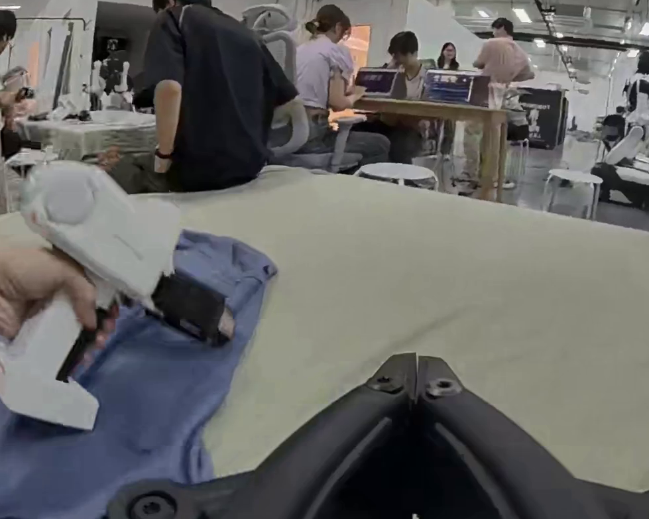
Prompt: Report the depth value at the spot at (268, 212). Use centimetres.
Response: Approximately 82.8cm.

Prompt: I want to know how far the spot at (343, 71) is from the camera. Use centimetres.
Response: Approximately 172.3cm.

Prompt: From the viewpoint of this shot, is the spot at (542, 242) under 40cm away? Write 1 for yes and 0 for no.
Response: 0

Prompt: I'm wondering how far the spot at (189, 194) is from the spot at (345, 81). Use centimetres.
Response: Approximately 116.6cm.

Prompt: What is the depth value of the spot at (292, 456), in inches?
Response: Approximately 2.9in.

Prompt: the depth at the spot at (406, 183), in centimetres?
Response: Approximately 139.7cm.

